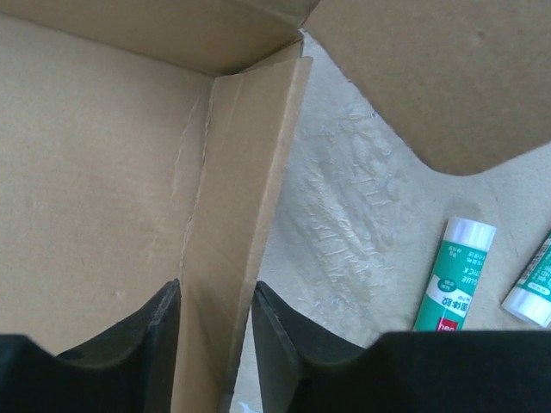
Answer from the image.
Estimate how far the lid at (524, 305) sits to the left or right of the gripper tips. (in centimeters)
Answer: 15.3 cm to the right
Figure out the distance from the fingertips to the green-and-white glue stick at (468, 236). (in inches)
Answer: around 4.8 in
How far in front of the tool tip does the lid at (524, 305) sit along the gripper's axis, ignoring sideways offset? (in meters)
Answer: around 0.009 m
